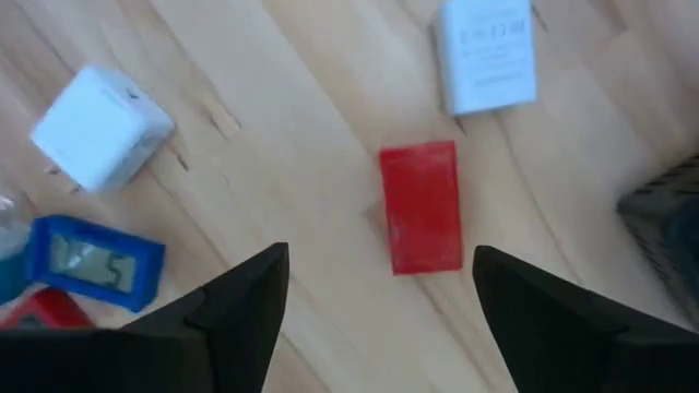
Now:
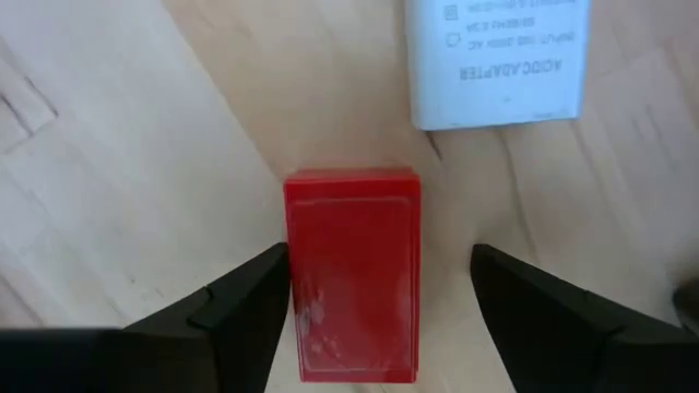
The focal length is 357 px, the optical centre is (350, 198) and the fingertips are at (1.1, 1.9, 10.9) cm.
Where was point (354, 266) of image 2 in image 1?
[419, 198]
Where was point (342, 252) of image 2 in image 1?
[411, 191]
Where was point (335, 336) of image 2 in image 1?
[413, 242]
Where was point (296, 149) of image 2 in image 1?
[378, 137]
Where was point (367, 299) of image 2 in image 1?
[427, 218]
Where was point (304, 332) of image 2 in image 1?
[395, 241]
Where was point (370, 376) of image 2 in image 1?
[435, 266]
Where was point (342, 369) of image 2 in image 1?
[418, 263]
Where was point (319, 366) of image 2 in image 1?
[404, 262]
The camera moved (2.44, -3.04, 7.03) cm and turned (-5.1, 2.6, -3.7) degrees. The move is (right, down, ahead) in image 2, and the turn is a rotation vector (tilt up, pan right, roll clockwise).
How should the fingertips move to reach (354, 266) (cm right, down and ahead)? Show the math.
Match in image 1: (419, 198)
Lens distortion: small
Corrected for the turn = (419, 198) rotated by (5.1, -2.6, 3.7) degrees = (403, 170)
Shift in y = 170 - 266 = -96 px
Pixels from centre = 170 - 198 = -28 px
Depth = (focal length · move down - pixels from centre · move ahead) / shift = (357 · (-3.04) - (-28) · 7.03) / (-96) = (-1085.28 - (-196.84)) / (-96) = -888.44 / (-96) = 9.3 cm
Right of the camera = (x - centre x) · depth / focal length = (354 - 350) · 9.3 / 357 = 0.1 cm
Down from the camera = (y - centre y) · depth / focal length = (266 - 198) · 9.3 / 357 = 1.8 cm
Offset = (right, down, depth) - fingertips = (0.1, 1.8, 9.3) - (1.1, 1.9, 10.9) = (-1.0, -0.1, -1.6) cm
Between the fingers? yes
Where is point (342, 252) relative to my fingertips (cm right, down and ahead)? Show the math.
Match in image 1: (411, 191)
Lens distortion: small
Corrected for the turn = (411, 191) rotated by (5.1, -2.6, 3.7) degrees = (396, 163)
Shift in y = 163 - 252 = -89 px
Pixels from centre = 163 - 198 = -35 px
Depth = (focal length · move down - pixels from centre · move ahead) / shift = (357 · (-3.04) - (-35) · 7.03) / (-89) = (-1085.28 - (-246.05)) / (-89) = -839.23 / (-89) = 9.4 cm
Right of the camera = (x - centre x) · depth / focal length = (342 - 350) · 9.4 / 357 = -0.2 cm
Down from the camera = (y - centre y) · depth / focal length = (252 - 198) · 9.4 / 357 = 1.4 cm
Offset = (right, down, depth) - fingertips = (-0.2, 1.4, 9.4) - (1.1, 1.9, 10.9) = (-1.3, -0.5, -1.5) cm
Between the fingers? yes
